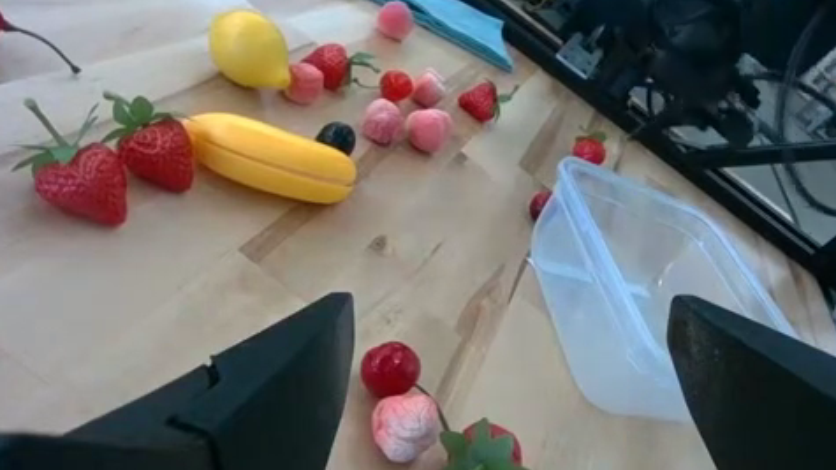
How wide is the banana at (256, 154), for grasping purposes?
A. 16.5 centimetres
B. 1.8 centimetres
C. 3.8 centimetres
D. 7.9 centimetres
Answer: C
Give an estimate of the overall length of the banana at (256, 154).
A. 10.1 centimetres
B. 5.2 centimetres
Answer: A
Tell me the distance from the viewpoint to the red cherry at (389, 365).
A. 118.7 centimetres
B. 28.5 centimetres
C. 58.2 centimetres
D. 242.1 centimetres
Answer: B
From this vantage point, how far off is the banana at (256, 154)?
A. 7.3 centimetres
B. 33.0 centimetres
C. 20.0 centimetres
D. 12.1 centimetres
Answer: B
